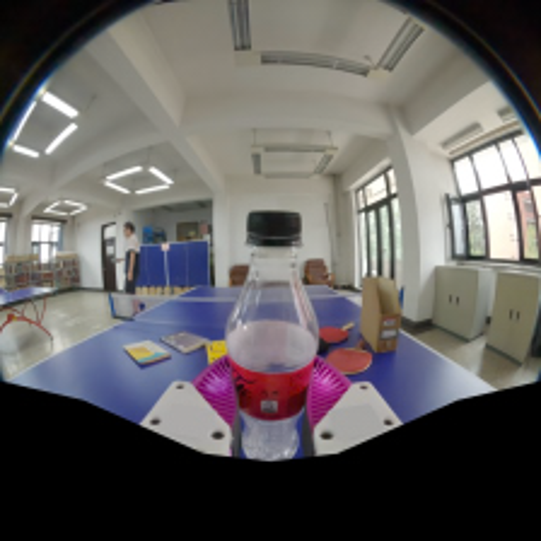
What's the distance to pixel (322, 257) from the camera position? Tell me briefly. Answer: Somewhere near 652 centimetres.
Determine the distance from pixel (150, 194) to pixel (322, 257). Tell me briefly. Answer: 622 centimetres
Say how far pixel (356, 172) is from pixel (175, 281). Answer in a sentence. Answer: That's roughly 620 centimetres.
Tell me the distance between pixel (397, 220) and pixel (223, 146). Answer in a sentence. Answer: It comes to 411 centimetres.
